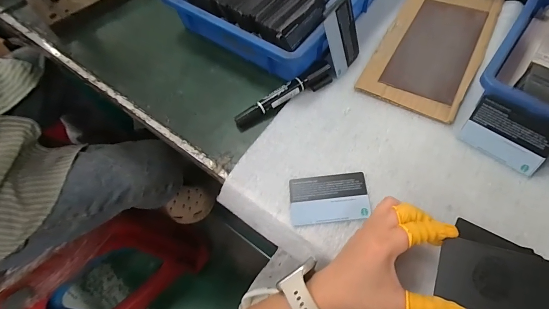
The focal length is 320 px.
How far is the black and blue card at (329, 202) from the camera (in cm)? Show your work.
Edges: (290, 203), (368, 195)
True span ≈ 8.7 cm
Span in pixels = √((368 − 290)² + (203 − 195)²) = 78 px
Distance from the camera = focal length × true span ÷ span in pixels = 320 × 8.7 ÷ 78 = 35.7 cm
